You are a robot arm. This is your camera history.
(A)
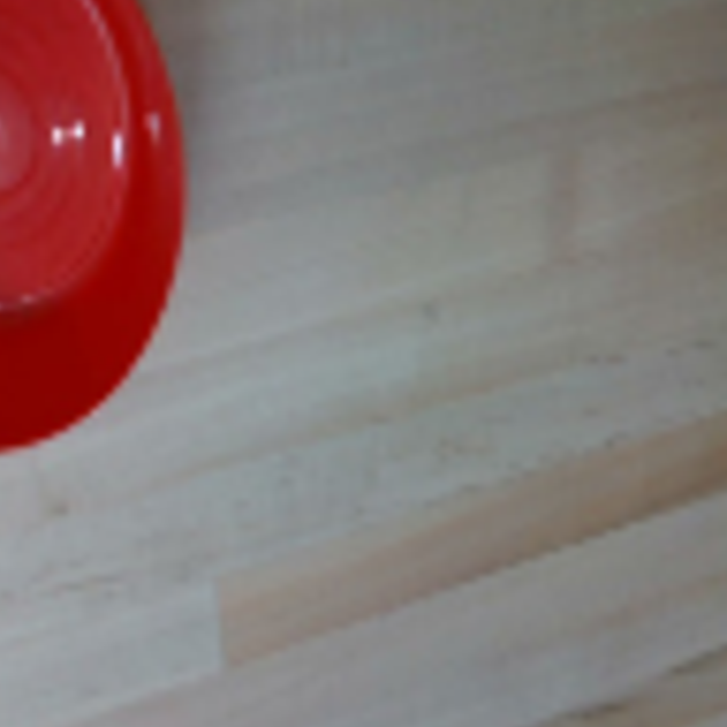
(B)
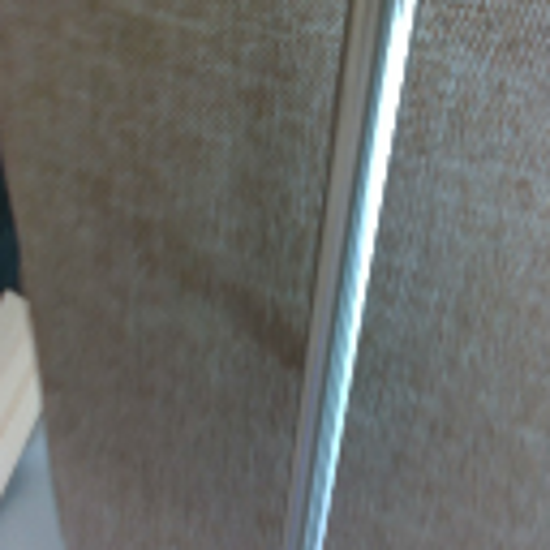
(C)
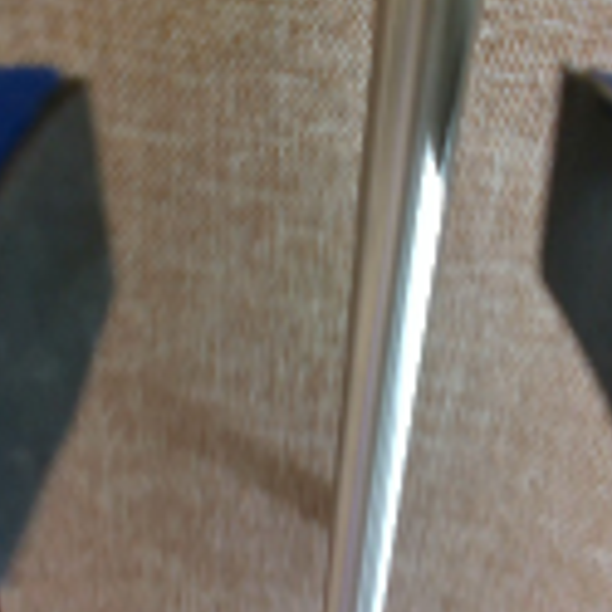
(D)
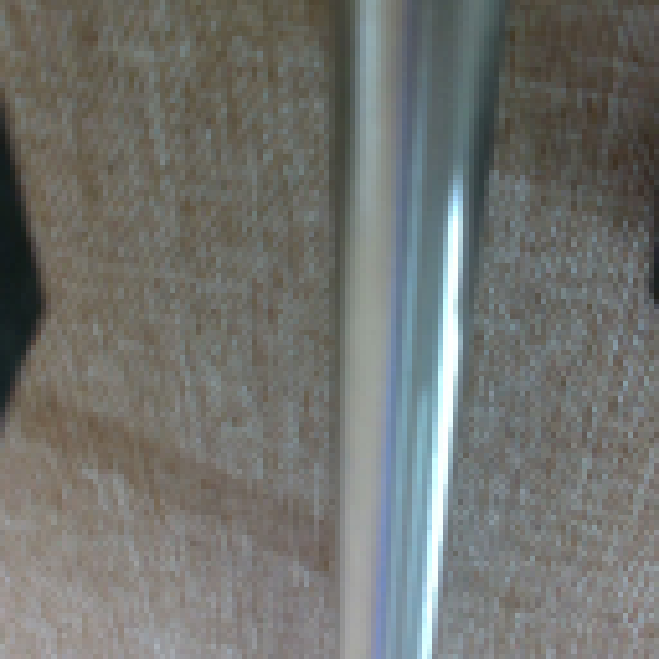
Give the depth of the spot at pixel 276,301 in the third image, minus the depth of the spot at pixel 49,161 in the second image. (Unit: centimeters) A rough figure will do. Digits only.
12
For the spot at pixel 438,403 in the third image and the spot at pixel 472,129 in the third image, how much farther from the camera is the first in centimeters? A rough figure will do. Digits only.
5
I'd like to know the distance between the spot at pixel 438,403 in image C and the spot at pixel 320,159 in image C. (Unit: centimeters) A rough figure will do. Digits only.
10
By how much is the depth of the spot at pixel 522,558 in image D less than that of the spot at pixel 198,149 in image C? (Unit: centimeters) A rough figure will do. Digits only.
14
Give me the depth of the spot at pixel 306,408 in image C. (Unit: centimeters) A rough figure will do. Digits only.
28
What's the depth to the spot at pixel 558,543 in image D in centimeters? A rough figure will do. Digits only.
9
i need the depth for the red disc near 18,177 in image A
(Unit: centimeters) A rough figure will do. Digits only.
34
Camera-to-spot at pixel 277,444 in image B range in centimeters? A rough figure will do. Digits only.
16
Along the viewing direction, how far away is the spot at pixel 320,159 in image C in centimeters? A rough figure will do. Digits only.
23
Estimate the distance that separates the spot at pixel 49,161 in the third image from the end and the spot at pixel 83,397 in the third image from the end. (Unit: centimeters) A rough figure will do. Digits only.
6
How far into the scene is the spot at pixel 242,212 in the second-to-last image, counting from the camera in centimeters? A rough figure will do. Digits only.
24
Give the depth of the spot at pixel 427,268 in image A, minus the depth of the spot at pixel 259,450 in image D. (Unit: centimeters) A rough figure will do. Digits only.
30
